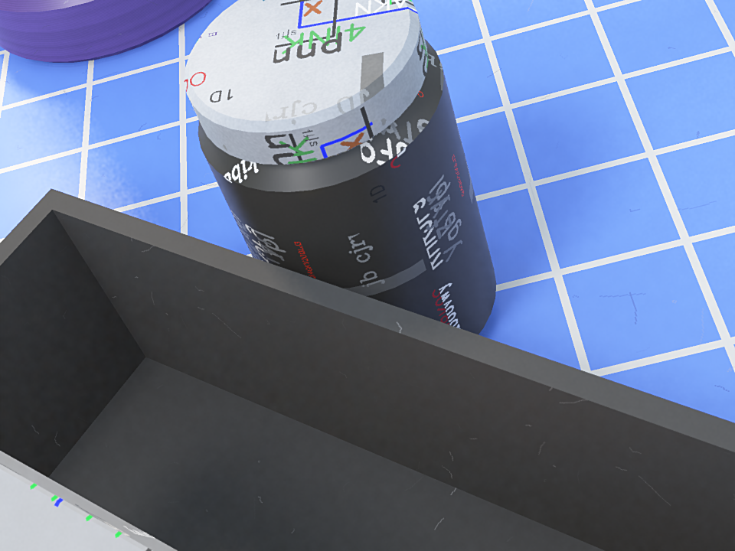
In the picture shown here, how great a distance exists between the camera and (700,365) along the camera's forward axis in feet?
1.144

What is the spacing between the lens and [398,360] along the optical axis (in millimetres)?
297

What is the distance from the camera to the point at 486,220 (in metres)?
0.406

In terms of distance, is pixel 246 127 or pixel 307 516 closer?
pixel 246 127

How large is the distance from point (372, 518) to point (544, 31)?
215 mm

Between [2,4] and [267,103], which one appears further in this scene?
[2,4]

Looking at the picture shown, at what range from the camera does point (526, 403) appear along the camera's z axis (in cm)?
27.8

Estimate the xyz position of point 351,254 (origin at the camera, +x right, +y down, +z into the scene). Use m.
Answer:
(-0.004, -0.006, 0.320)

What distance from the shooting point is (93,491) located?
369 mm

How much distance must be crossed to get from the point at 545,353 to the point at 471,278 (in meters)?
0.035

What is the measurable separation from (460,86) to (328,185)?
166 millimetres

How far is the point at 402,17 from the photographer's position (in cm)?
30.6

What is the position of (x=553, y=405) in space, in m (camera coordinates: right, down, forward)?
(0.042, 0.029, 0.272)

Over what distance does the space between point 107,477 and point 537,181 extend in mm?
172

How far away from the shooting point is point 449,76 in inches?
18.09

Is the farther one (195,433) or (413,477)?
(195,433)

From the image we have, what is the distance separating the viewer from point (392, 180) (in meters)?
0.307

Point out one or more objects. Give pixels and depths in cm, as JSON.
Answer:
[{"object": "jar", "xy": [344, 151], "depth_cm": 29.9}]
